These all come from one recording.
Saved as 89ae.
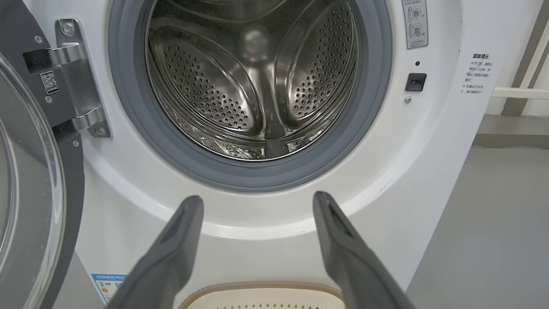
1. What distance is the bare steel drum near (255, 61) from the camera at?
Maybe 25 inches.
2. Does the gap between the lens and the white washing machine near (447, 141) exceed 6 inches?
Yep.
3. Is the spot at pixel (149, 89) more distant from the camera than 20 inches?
Nope.
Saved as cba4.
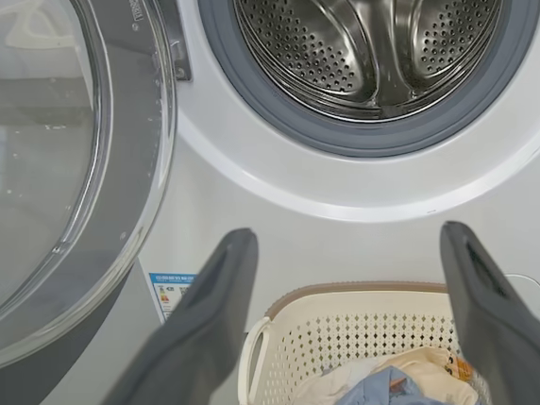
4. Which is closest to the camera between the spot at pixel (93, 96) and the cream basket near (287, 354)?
The spot at pixel (93, 96) is closer to the camera.
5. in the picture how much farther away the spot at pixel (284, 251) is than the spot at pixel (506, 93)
That's about 5 inches.
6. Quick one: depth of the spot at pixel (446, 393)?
Maybe 20 inches.
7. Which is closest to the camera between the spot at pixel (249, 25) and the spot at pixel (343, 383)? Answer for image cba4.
Looks like the spot at pixel (249, 25).
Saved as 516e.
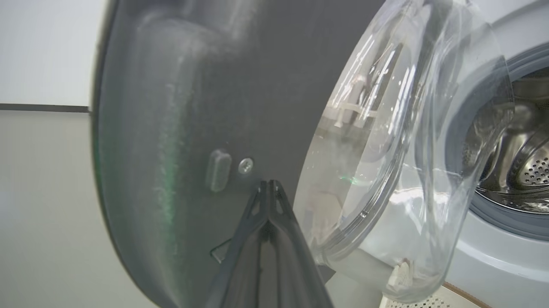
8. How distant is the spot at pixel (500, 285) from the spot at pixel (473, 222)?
My estimate is 5 inches.
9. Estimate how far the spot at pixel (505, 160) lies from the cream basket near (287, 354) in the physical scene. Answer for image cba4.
It comes to 13 inches.
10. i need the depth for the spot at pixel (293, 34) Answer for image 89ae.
It's about 23 inches away.
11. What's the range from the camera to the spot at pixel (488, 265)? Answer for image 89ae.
Somewhere near 26 inches.
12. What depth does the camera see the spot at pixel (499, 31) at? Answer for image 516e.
11 inches.
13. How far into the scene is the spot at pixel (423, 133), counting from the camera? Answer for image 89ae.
It's about 14 inches away.
